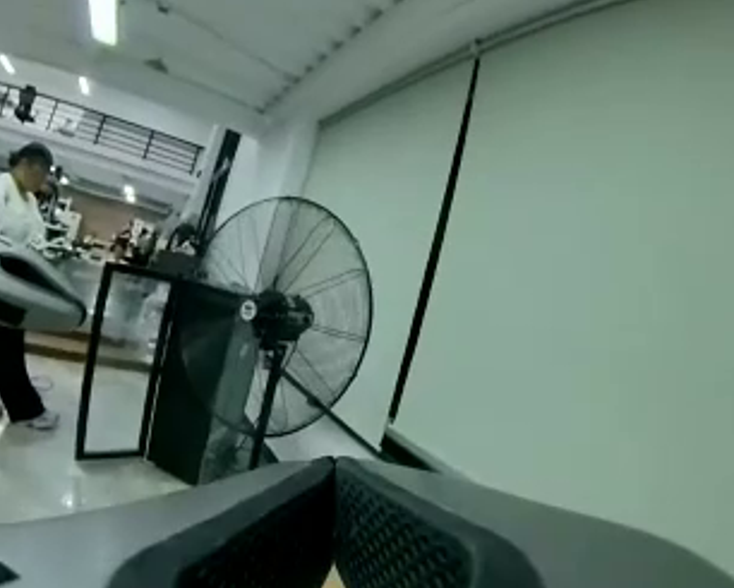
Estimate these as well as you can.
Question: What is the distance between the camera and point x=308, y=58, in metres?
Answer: 2.541 metres

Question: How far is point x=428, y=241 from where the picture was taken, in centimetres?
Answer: 168.7 centimetres

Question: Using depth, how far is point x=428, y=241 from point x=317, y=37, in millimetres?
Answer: 1815 millimetres

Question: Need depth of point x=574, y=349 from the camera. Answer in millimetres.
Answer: 1067 millimetres

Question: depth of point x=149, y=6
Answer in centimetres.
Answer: 199.2 centimetres

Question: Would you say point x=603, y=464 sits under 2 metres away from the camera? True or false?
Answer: true

